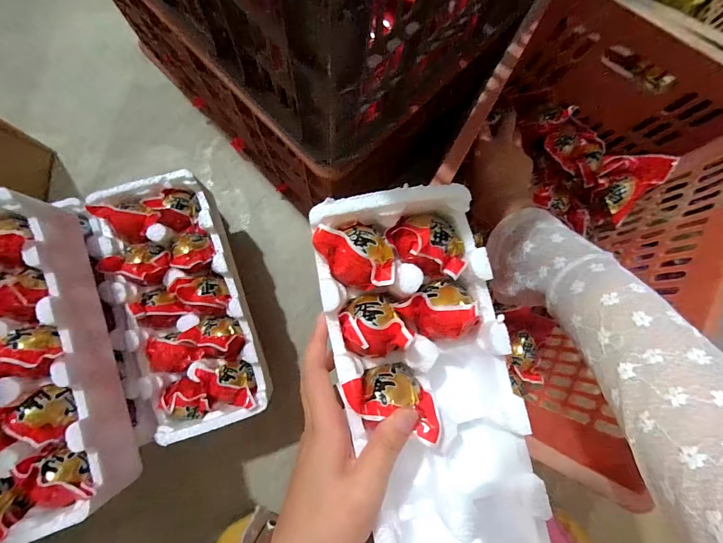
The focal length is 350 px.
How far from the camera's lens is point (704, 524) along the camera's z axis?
18.2 cm

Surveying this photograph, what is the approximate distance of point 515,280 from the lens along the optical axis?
1.246ft

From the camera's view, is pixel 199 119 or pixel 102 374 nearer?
pixel 102 374

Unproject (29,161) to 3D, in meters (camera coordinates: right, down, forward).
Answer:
(-0.480, -0.158, 0.505)

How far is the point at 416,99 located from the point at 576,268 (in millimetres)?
214

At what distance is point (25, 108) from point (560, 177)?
861 mm

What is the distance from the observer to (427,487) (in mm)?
266

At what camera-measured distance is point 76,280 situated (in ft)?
1.116

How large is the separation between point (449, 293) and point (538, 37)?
1.289ft

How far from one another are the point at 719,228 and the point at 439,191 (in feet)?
1.124

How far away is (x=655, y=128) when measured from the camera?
0.475 meters

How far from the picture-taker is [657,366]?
9.19 inches

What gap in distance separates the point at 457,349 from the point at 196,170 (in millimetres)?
485

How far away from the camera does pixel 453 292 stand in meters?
0.253

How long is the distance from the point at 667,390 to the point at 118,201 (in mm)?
526

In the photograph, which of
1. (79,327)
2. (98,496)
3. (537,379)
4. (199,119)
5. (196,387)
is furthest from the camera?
(199,119)

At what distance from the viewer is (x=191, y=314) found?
0.406m

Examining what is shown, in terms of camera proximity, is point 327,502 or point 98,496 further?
point 98,496

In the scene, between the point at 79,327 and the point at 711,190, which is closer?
the point at 79,327

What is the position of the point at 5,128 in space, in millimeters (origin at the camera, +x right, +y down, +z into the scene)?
(-479, -193, 471)

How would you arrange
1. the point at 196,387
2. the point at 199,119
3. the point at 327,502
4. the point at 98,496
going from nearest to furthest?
the point at 327,502
the point at 98,496
the point at 196,387
the point at 199,119

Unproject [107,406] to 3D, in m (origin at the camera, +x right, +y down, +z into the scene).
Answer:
(-0.236, 0.126, 0.326)

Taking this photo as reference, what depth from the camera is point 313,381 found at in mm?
243
